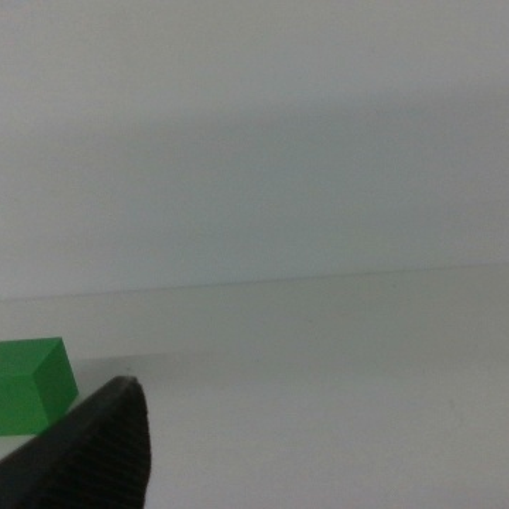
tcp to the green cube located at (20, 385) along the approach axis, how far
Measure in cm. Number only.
28.8
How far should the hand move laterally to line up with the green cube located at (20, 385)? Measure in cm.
left by 20.9
